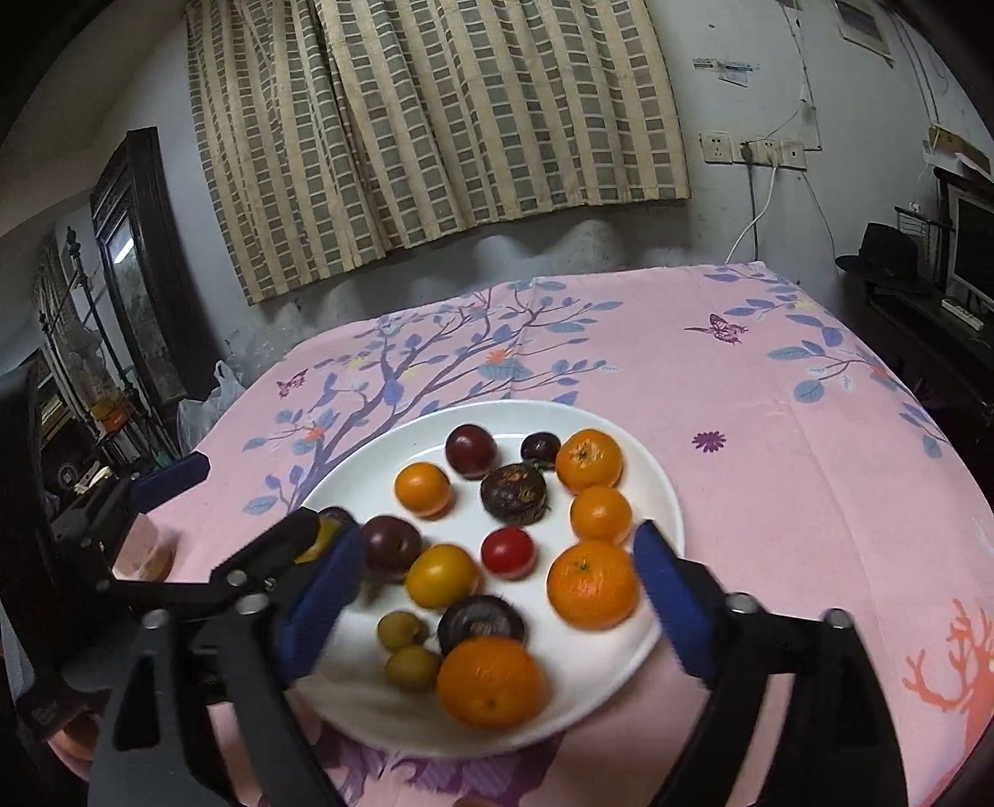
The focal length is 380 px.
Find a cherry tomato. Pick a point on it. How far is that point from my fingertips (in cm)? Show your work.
Where the fingertips would meet: at (502, 528), depth: about 12.9 cm
Cherry tomato: at (509, 553), depth: about 19.7 cm
Forward = object depth - fingertip depth = 19.7 - 12.9 = 6.8 cm
Right of the fingertips: about 0.4 cm
Down from the fingertips: about 3.3 cm
Total distance = sqrt(forward^2 + right^2 + down^2) = sqrt(6.8^2 + 0.4^2 + 3.3^2) = 7.6 cm
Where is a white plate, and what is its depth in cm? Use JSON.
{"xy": [350, 693], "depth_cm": 15.4}
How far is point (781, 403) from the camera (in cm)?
25.3
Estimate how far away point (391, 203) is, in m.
0.80
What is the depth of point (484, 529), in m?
0.25
